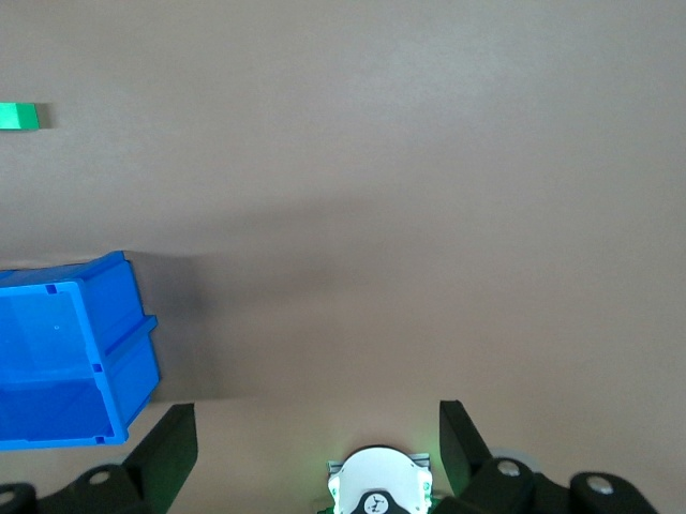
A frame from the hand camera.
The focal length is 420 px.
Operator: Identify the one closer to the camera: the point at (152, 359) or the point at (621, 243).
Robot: point at (621, 243)
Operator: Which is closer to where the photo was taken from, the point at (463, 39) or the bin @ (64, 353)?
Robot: point at (463, 39)
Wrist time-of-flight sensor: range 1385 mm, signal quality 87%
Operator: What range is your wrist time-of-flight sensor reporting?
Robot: 1385 mm
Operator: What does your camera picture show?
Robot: A blue plastic bin and a green block sit at the left on a plain greyish-beige surface, with black gripper parts and a white device along the bottom edge.
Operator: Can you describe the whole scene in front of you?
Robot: Most of the view is a plain, greyish-beige surface with soft shadows across it. An open blue plastic bin is on the left, with a small green block above it, cut off by the left edge of the picture. Black gripper fingers reach in from the bottom on both sides of a rounded white part with a dark emblem.
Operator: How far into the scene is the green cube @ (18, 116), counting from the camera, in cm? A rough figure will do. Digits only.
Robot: 58
